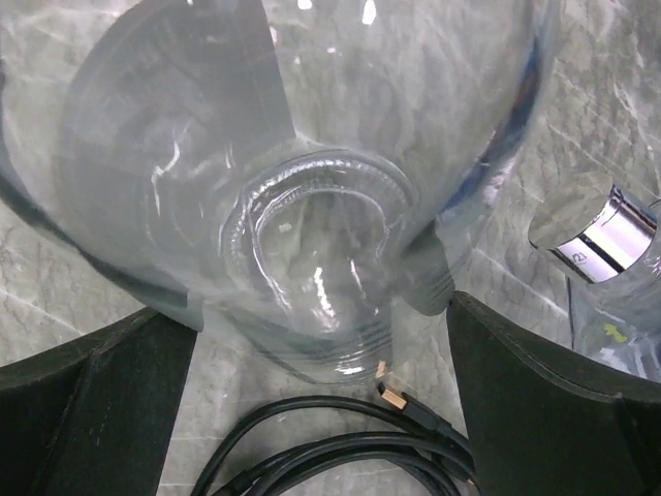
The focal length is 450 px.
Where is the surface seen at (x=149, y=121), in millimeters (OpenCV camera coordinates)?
(-78, -55, 194)

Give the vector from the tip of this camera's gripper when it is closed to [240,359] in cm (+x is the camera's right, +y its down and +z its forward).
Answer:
(-3.9, 3.4, 6.0)

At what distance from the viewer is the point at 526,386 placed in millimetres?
85

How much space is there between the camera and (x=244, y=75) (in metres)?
0.203

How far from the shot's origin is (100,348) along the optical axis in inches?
3.71

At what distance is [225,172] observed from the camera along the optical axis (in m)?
0.198

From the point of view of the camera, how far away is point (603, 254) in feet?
0.461

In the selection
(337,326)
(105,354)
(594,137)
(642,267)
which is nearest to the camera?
(105,354)

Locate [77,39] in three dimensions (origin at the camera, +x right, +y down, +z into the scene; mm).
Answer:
(-109, -90, 193)

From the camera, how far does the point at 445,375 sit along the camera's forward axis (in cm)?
22.6

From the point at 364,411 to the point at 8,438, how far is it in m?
0.169

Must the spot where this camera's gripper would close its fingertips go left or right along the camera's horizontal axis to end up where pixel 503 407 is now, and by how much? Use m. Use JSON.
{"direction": "right", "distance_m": 0.041}

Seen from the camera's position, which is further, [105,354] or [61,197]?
[61,197]

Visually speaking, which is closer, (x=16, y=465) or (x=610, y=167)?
(x=16, y=465)

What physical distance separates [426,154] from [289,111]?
71 millimetres

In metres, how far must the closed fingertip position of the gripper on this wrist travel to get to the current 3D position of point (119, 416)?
0.069

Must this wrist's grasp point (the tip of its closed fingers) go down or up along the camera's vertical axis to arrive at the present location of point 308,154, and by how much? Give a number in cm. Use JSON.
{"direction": "up", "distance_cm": 6.1}

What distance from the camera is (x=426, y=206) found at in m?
0.221

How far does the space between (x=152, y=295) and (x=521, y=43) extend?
0.215 m

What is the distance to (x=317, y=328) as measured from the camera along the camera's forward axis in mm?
183

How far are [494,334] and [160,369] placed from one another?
8.5 cm

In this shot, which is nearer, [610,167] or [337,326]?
[337,326]

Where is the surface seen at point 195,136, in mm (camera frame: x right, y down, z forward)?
(-59, -48, 196)

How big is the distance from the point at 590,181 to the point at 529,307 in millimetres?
98

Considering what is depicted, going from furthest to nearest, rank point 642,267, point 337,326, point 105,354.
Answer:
1. point 337,326
2. point 642,267
3. point 105,354

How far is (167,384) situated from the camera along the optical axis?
4.85 inches

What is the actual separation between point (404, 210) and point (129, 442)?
0.489 feet
